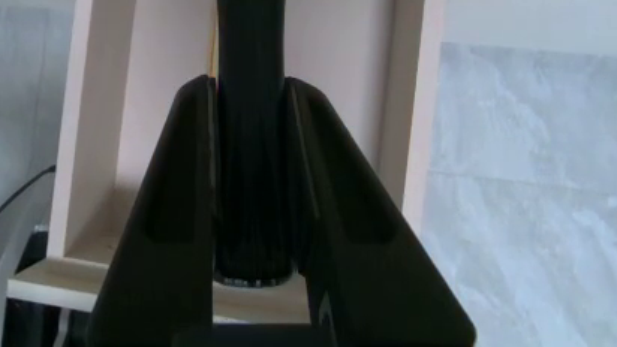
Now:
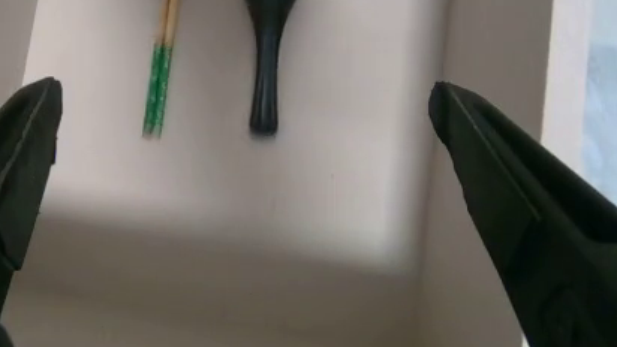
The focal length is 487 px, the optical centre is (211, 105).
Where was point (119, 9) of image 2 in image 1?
[180, 62]
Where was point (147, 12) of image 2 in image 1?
[199, 63]
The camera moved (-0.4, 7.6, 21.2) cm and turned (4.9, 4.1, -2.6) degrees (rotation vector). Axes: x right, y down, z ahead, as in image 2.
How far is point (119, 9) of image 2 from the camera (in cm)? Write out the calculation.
In image 1: (180, 62)
Lens distortion: small
Corrected for the turn = (180, 62) rotated by (-4.9, -4.1, 2.6) degrees = (146, 101)
Shift in y = 101 − 9 = 92 px
Pixels from centre = 101 − 105 = -4 px
Depth = (focal length × move down − pixels from centre × move ahead) / shift = (487 × 7.6 − (-4) × 21.2) / 92 = (3701.2 − (-84.8)) / 92 = 3786 / 92 = 41.2 cm
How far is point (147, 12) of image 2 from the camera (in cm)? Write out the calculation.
In image 1: (199, 63)
Lens distortion: small
Corrected for the turn = (199, 63) rotated by (-4.9, -4.1, 2.6) degrees = (165, 103)
Shift in y = 103 − 12 = 91 px
Pixels from centre = 103 − 105 = -2 px
Depth = (focal length × move down − pixels from centre × move ahead) / shift = (487 × 7.6 − (-2) × 21.2) / 91 = (3701.2 − (-42.4)) / 91 = 3743.6 / 91 = 41.1 cm
